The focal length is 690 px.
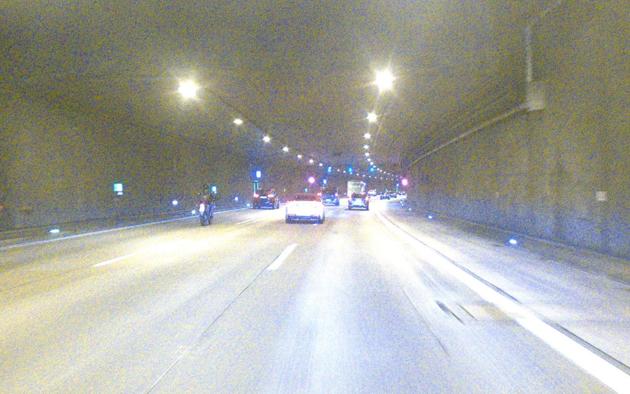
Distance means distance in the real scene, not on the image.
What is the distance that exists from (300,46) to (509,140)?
8.35 m

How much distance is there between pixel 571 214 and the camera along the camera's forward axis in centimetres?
1782

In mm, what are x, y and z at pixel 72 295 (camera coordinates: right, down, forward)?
(-3466, 1346, 10146)

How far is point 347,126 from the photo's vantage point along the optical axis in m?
39.8

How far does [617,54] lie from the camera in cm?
1457

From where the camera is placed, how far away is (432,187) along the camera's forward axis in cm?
4848

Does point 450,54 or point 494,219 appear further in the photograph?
point 494,219

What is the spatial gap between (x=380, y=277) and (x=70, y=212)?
56.3 feet

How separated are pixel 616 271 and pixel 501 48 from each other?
1025 centimetres

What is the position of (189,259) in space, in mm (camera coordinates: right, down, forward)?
(-2716, 1286, 15227)

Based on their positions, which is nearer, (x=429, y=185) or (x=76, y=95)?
(x=76, y=95)

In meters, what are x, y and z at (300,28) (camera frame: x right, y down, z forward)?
(-0.44, -4.96, 21.42)

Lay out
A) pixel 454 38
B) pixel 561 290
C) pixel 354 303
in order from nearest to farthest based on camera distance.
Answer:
pixel 354 303 → pixel 561 290 → pixel 454 38

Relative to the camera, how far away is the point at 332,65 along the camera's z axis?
21.4 m

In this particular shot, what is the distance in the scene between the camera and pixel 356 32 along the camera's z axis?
21.3m

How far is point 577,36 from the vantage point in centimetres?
1703

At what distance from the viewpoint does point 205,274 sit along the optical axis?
1272cm

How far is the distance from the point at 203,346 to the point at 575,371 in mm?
3484

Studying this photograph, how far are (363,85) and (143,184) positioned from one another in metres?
15.3

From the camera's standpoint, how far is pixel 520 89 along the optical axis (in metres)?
21.6

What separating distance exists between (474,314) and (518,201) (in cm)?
1555

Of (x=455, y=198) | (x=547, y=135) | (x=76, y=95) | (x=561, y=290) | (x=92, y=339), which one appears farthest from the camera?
(x=455, y=198)

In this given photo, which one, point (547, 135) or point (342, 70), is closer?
point (547, 135)
